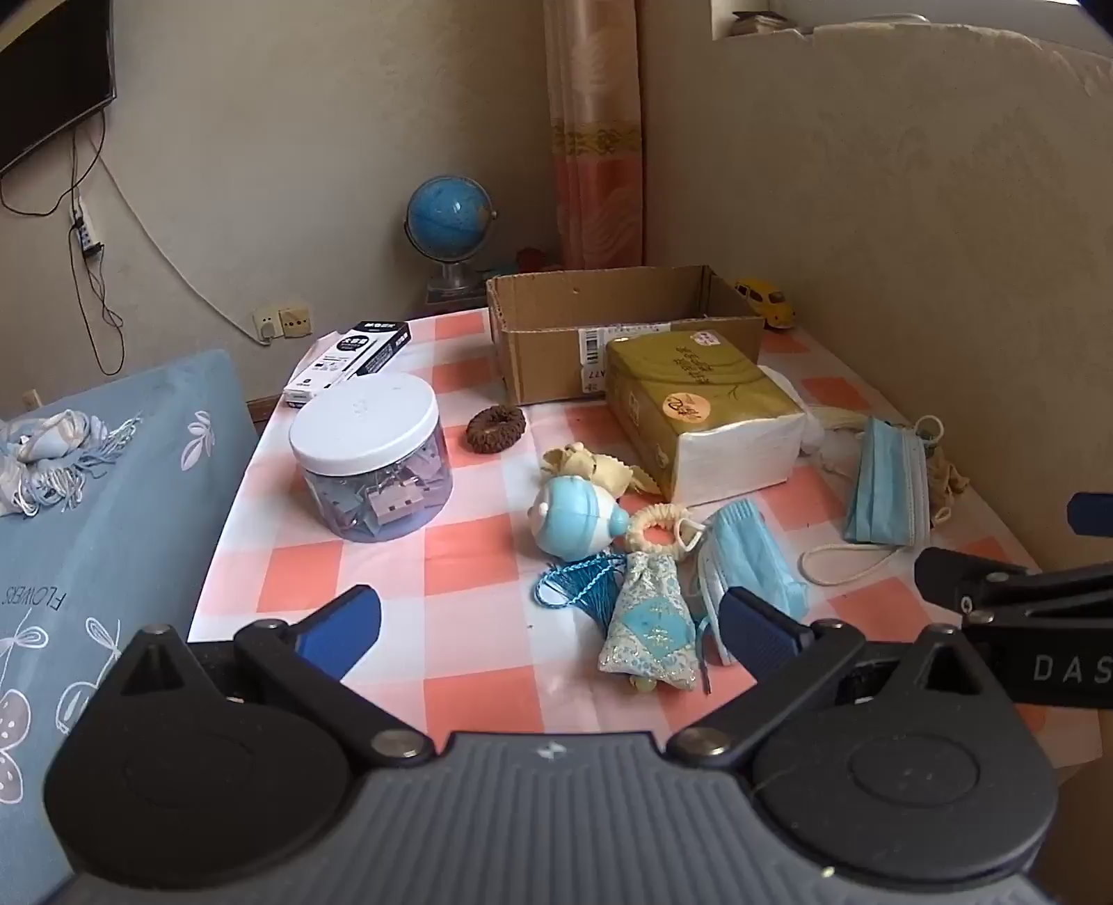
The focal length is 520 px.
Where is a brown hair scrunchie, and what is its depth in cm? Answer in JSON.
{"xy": [495, 426], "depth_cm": 39.7}
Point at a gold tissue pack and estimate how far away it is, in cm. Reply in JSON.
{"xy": [702, 411], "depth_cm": 30.5}
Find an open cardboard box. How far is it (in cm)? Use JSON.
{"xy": [627, 328], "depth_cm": 39.3}
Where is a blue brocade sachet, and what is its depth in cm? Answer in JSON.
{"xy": [651, 631], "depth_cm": 22.8}
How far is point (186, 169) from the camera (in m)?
0.96
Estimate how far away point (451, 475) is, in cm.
35.8
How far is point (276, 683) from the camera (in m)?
0.07
